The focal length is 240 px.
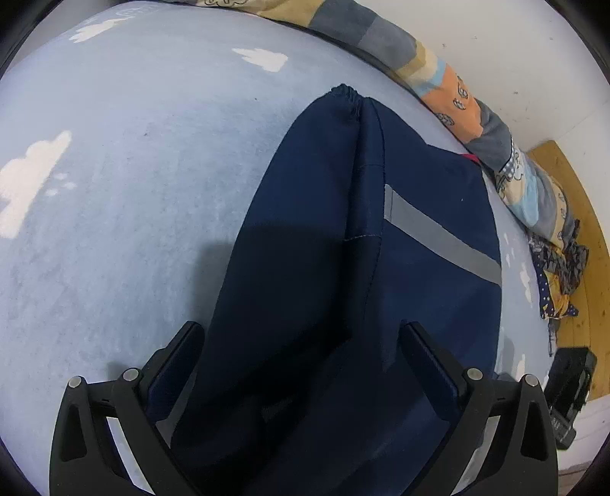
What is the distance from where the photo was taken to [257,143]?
16.1cm

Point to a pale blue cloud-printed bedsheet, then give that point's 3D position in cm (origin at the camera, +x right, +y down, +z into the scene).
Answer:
(153, 191), at (-8.9, -3.8, 11.5)

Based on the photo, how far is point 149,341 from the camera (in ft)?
0.30

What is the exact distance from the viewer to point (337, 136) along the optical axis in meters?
0.14

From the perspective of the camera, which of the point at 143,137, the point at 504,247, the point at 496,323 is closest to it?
the point at 143,137

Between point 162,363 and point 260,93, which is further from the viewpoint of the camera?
point 260,93

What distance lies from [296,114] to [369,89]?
22.3 centimetres

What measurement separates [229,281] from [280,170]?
0.06 m

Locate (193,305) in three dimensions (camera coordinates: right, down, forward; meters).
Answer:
(-0.055, 0.025, 0.107)

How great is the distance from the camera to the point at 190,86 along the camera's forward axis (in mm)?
155

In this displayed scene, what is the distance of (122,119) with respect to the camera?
0.12 m

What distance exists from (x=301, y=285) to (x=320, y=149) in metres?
0.08

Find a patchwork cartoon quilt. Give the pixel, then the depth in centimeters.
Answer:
(458, 95), 37.3 centimeters

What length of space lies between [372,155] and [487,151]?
1.868 feet

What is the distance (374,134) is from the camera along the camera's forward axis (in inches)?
5.61

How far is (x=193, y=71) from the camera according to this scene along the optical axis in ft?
0.54

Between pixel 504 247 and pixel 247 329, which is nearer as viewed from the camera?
pixel 247 329

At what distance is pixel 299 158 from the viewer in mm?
117

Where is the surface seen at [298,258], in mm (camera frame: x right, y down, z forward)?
(-2, 1, 98)
